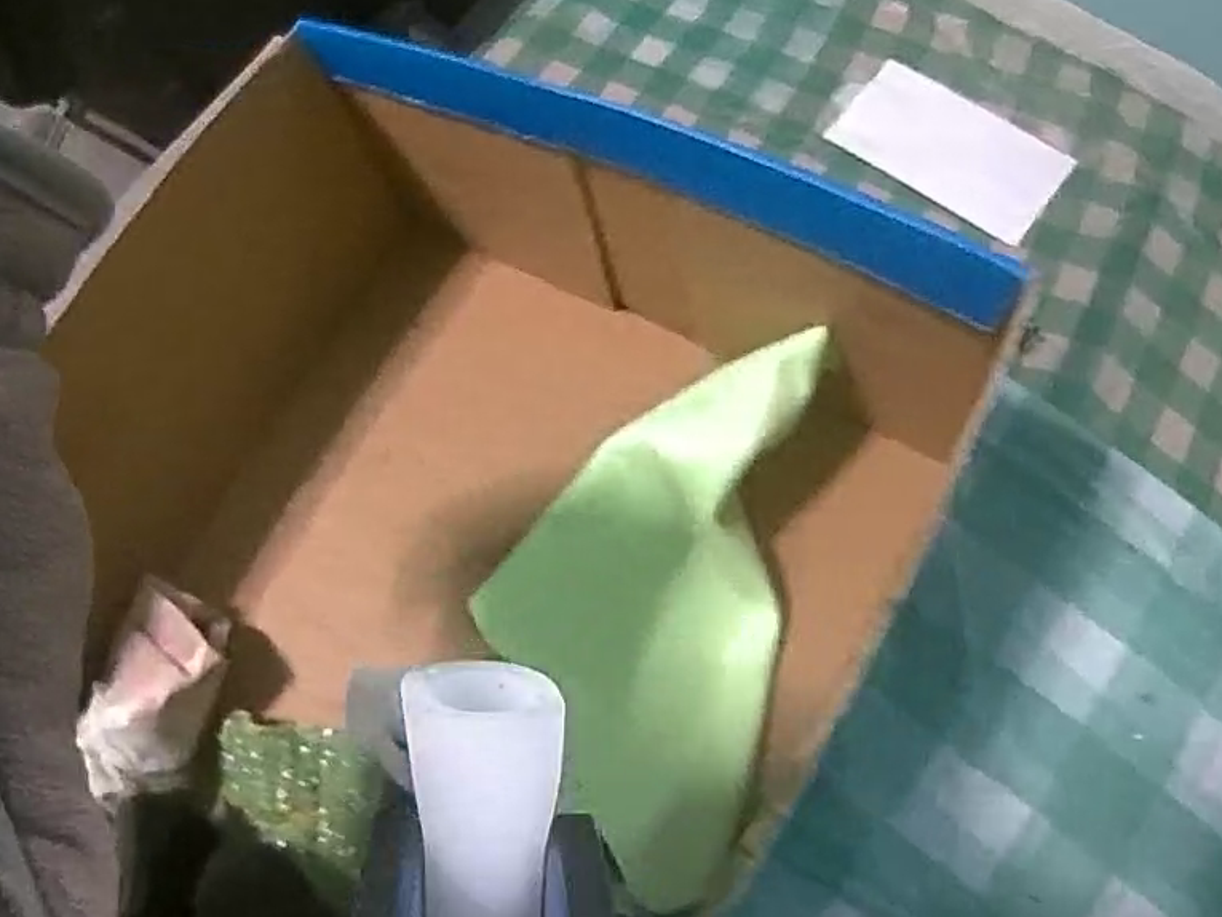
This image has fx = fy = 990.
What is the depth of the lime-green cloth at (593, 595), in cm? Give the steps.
Real span: about 8.8 cm
Endpoints: (489, 579), (780, 626)
Span in the image = sqrt((780 - 489)^2 + (626 - 579)^2) = 295 px
Distance from the camera = focal length * real span / span in the image = 990 * 8.8 / 295 = 29.5 cm
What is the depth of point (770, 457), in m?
0.300
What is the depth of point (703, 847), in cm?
26.5
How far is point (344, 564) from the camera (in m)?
0.328
